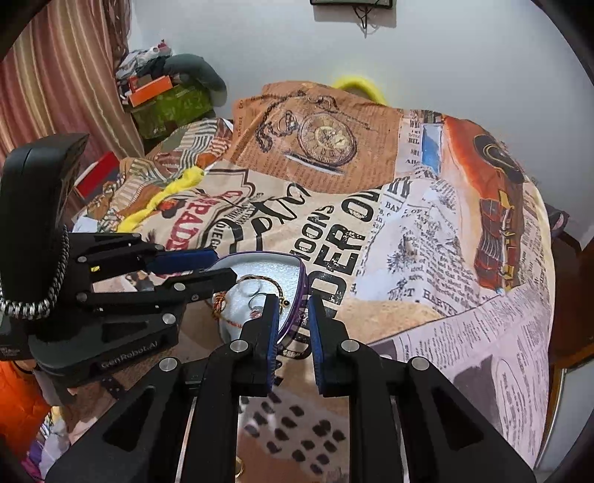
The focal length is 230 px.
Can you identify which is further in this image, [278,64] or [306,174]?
[278,64]

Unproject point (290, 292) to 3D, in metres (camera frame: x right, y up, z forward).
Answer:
(0.001, -0.041, 0.197)

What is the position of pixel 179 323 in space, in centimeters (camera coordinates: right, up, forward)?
(-5.7, -4.0, 10.4)

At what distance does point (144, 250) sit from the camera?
0.142m

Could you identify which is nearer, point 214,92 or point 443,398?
point 443,398

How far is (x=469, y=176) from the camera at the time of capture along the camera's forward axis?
1.174 ft

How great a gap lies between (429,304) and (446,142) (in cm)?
47.3

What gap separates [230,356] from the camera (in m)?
0.072

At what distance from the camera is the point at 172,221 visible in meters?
0.287

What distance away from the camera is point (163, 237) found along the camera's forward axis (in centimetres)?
27.4

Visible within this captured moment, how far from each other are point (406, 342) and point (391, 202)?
7.50 inches

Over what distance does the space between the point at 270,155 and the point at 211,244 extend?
243 mm

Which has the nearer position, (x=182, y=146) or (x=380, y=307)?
(x=380, y=307)

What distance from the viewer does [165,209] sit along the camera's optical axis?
303 mm

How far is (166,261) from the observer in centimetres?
15.0

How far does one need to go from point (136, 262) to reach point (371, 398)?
6.37 inches

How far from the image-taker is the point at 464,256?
22.7 centimetres

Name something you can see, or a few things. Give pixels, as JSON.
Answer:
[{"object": "rings", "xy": [253, 292]}]
